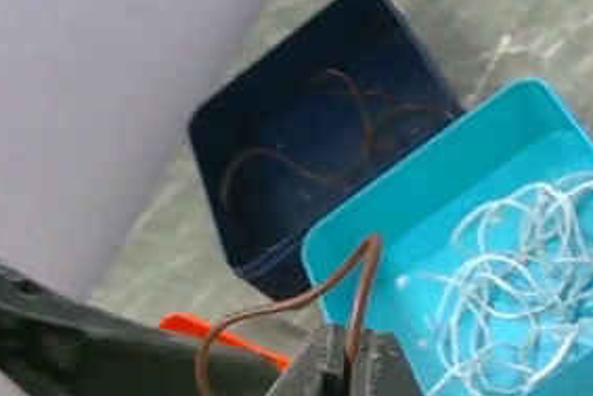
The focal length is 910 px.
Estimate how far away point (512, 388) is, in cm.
50.7
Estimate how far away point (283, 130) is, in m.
0.73
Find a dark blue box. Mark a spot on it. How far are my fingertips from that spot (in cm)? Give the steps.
Where the fingertips would meet: pixel (358, 355), depth ≈ 14.9 cm
Dark blue box: pixel (265, 193), depth ≈ 70.3 cm
Ahead = object depth − fingertip depth = 70.3 − 14.9 = 55.4 cm
Right of the fingertips ≈ -9.3 cm
Down from the fingertips ≈ -5.5 cm
Straight-line distance = √(ahead² + right² + down²) = √(55.4² + (-9.3)² + (-5.5)²) = 56.4 cm
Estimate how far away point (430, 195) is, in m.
0.59
